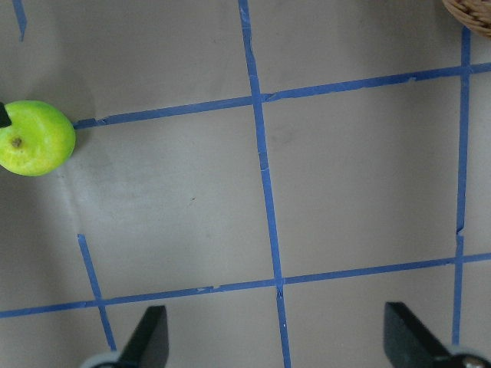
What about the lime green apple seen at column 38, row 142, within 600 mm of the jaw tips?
yes
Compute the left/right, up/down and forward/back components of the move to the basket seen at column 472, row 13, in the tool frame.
189 mm to the right / 192 mm up / 179 mm forward
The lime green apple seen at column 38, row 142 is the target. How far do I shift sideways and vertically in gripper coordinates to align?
224 mm to the left / 77 mm up
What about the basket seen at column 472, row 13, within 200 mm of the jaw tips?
no
